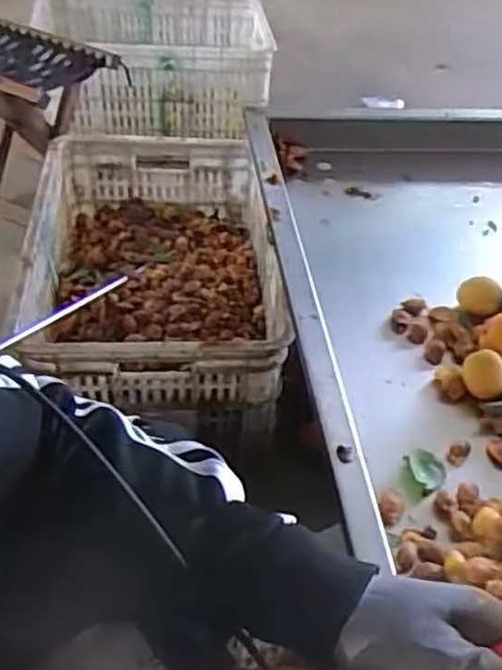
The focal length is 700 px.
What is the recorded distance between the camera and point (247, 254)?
119.7 centimetres

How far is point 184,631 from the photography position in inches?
15.06

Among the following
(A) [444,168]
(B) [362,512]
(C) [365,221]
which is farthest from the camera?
(A) [444,168]

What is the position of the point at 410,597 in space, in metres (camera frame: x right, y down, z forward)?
(0.082, 0.135, 0.348)

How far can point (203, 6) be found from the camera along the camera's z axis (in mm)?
1692

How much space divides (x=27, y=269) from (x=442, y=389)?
0.576m

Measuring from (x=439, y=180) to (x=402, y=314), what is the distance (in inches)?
13.02

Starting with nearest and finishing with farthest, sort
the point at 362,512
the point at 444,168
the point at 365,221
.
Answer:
the point at 362,512, the point at 365,221, the point at 444,168

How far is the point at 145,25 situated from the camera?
1737 millimetres

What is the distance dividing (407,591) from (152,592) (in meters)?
0.139

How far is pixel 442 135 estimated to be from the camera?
99.4 cm

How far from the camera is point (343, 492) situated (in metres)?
0.525

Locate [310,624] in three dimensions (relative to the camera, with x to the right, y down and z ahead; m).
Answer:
(0.033, 0.159, 0.374)

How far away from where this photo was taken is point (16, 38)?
1.396 metres

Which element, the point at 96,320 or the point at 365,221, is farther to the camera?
the point at 96,320

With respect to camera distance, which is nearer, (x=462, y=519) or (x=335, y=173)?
(x=462, y=519)

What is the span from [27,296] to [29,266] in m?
0.042

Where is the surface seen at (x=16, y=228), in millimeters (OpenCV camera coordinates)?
(-461, -209, 1425)

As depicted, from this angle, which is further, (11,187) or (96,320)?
(11,187)

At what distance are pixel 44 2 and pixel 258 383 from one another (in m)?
1.209

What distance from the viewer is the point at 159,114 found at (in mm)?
1599

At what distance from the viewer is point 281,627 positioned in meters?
0.377

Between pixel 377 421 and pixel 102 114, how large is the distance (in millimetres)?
1139
